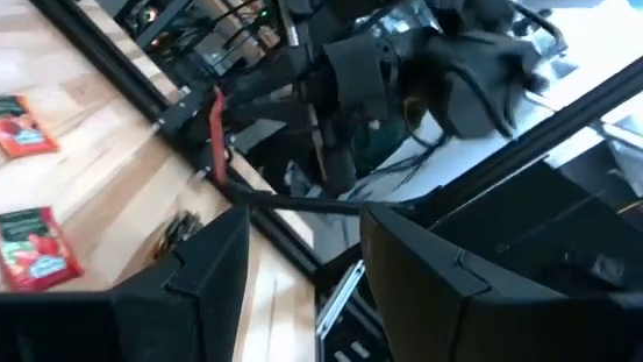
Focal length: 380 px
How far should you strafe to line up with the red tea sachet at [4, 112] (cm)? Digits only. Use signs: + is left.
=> 29.5
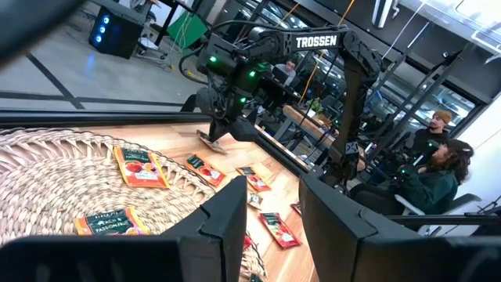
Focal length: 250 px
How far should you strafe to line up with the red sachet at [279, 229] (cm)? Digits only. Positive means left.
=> -3.7
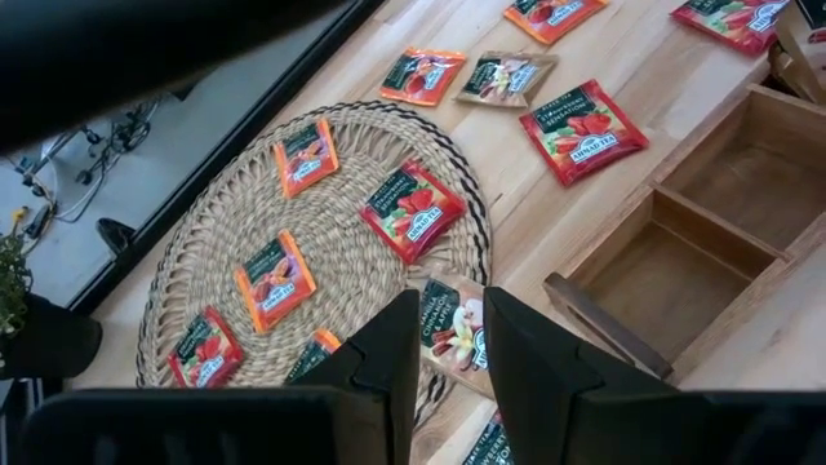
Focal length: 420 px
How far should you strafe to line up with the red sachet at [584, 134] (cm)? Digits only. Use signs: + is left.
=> -11.3
